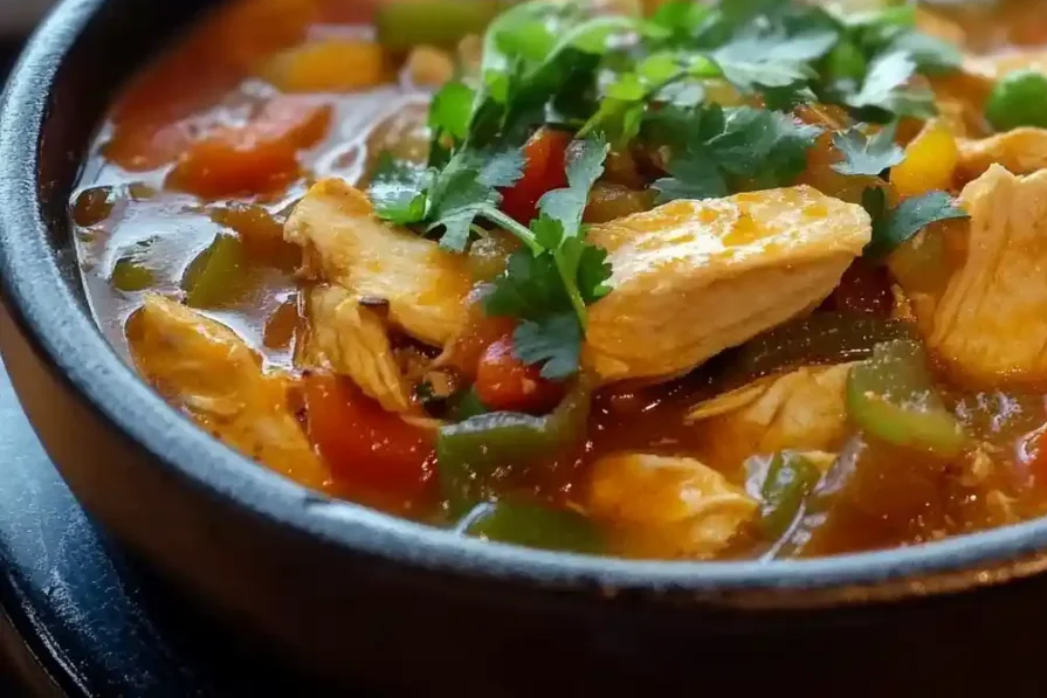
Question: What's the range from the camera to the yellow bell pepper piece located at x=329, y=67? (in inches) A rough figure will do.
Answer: 14 inches from the camera.

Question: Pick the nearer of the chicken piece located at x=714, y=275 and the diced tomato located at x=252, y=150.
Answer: The chicken piece, by the look of it.

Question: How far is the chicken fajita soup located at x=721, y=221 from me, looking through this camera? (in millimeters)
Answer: 290 millimeters, roughly.

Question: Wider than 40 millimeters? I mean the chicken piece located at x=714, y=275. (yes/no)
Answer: No

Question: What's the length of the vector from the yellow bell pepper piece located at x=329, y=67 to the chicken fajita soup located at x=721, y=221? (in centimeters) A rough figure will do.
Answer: Somewhere around 9 centimeters.

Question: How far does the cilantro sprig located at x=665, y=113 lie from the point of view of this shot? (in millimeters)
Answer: It's about 305 millimeters away.

